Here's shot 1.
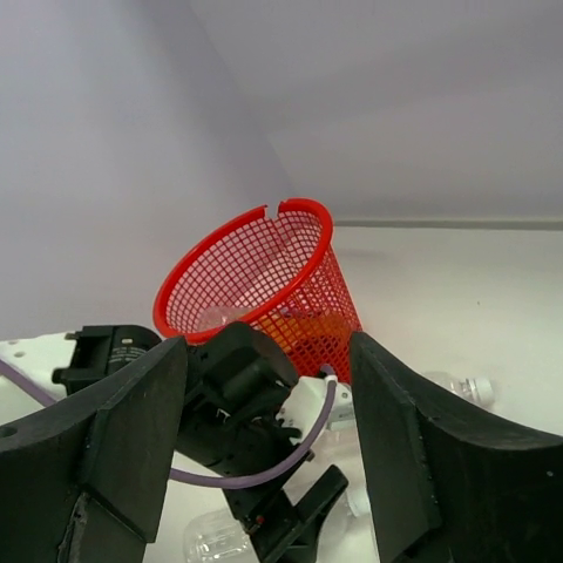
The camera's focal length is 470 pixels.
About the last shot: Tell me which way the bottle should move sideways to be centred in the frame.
Left

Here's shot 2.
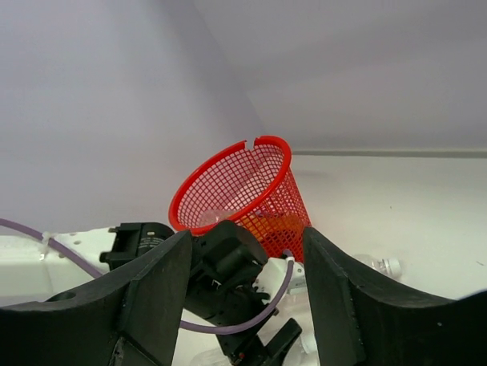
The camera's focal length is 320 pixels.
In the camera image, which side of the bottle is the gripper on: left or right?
Left

